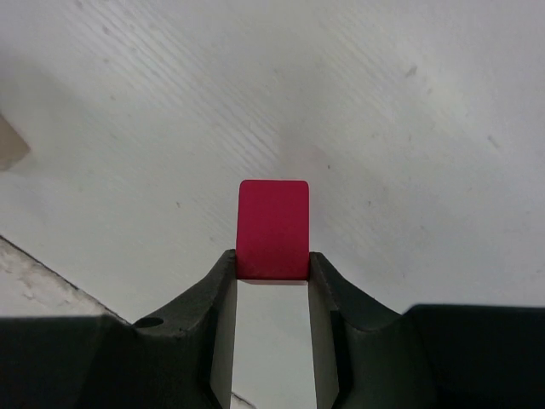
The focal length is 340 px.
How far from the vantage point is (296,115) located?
191 millimetres

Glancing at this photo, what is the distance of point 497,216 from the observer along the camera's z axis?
0.20 metres

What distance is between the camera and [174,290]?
245 millimetres

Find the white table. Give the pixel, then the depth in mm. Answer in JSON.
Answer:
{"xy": [409, 118], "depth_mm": 185}

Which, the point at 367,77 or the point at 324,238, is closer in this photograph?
the point at 367,77

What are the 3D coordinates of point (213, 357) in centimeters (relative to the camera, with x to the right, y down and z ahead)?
(-1.7, 3.7, 8.4)

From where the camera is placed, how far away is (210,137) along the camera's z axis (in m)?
0.20

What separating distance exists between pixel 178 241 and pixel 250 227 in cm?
11.0

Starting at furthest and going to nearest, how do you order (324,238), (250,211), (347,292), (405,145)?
(324,238) → (405,145) → (250,211) → (347,292)

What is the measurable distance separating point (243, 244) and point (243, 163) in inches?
3.21

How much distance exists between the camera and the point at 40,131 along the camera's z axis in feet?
0.68

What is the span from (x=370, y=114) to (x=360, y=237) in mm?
77

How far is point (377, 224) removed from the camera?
21.1 centimetres

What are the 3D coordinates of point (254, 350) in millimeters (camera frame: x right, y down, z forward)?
(-19, 109, 260)

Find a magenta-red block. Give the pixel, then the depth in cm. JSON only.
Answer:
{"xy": [272, 224], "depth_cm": 13.6}

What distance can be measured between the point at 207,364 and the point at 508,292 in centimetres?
22.3

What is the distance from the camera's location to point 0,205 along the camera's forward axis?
0.23m

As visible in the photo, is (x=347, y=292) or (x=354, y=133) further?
(x=354, y=133)

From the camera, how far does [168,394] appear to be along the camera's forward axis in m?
0.06
